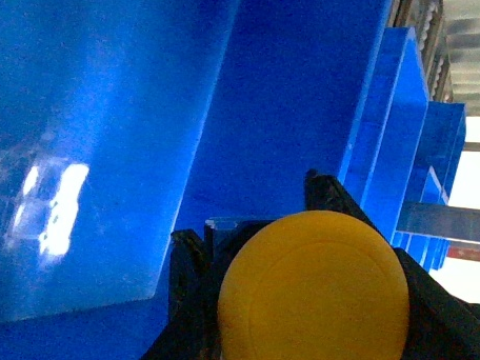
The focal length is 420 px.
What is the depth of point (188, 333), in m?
0.07
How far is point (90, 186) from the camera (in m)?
0.36
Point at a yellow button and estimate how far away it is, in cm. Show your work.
Pixel: (313, 302)
Edges: (219, 320), (407, 309)
Apparent span = √((407 − 219)² + (320 − 309)²) = 188 px
Actual span ≈ 3.5 cm
Depth = focal length × actual span / apparent span = 420 × 3.5 / 188 = 7.8 cm
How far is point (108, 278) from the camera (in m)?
0.38
